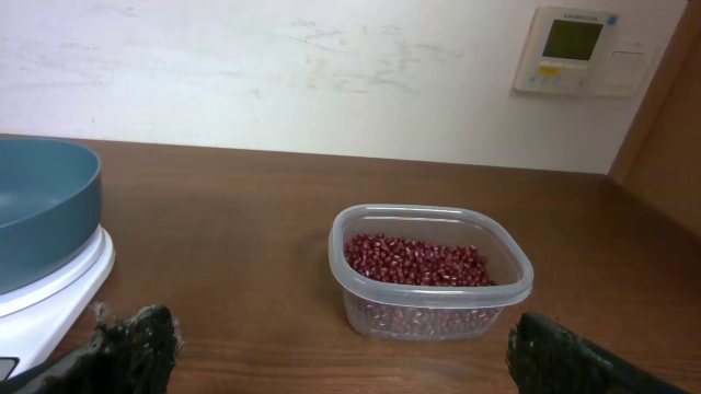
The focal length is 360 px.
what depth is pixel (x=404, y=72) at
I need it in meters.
0.570
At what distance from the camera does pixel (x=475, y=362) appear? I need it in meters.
0.287
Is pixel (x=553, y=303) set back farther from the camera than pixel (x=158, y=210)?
No
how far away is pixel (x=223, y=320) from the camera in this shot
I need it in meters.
0.299
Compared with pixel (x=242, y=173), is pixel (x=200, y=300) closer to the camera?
Yes
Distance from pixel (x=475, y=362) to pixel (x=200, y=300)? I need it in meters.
0.240
